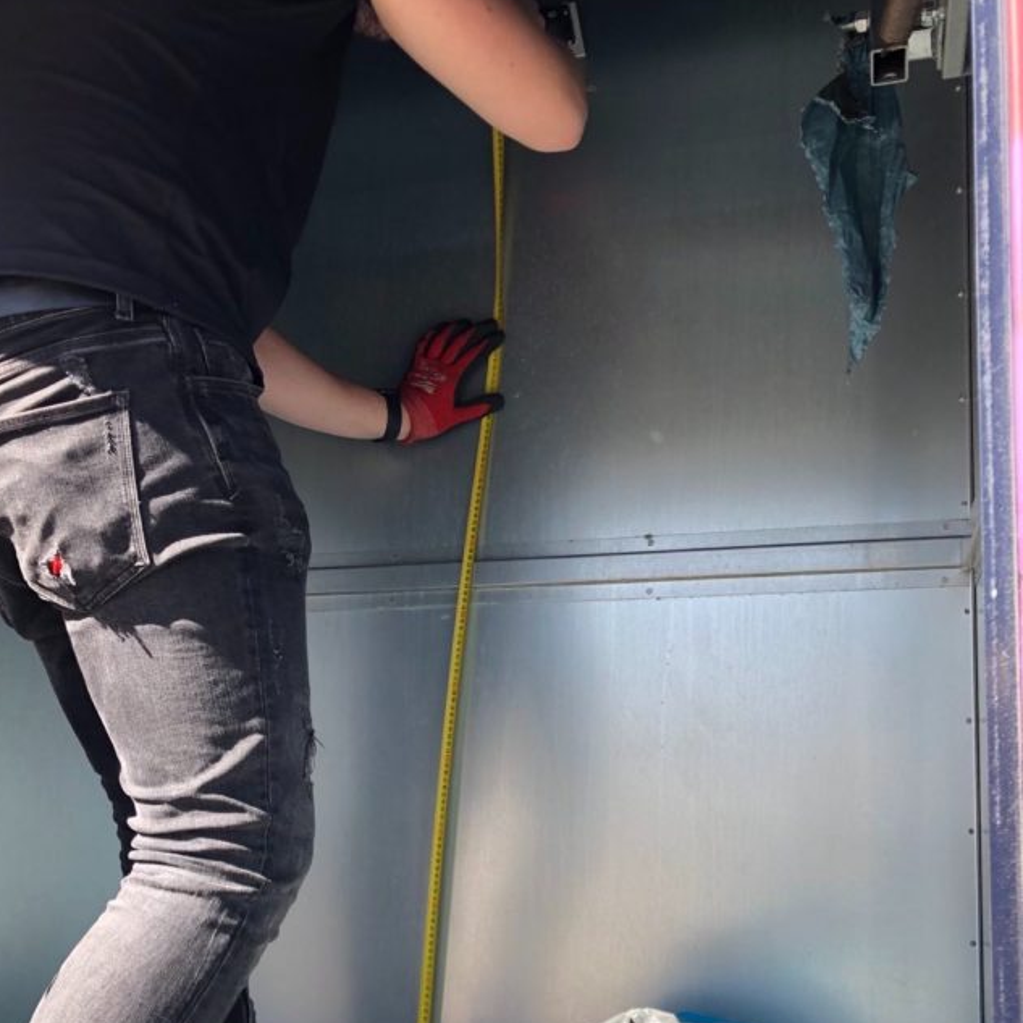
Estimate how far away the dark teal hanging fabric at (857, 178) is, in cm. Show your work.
Opposite edges: (849, 34), (855, 363)
Physical size ≈ 39.2 cm
Size in pixels = √((855 − 849)² + (363 − 34)²) = 329 px
Focal length ≈ 1340 px
Distance from the camera = focal length × physical size ÷ size in pixels = 1340 × 39.2 ÷ 329 = 159.7 cm
